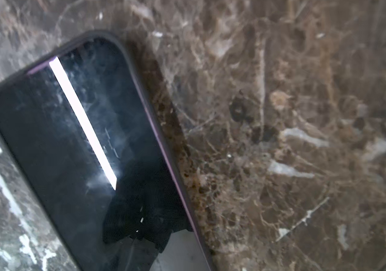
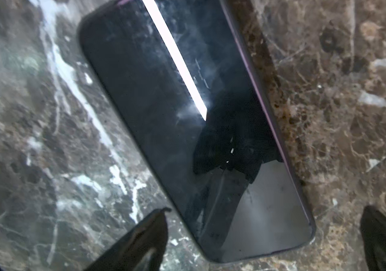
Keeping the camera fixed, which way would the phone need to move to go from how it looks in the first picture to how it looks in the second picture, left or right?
right

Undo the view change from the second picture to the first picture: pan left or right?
left

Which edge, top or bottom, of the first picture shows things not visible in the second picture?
top

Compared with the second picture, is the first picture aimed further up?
yes

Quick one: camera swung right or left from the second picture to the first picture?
right

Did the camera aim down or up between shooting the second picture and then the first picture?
up

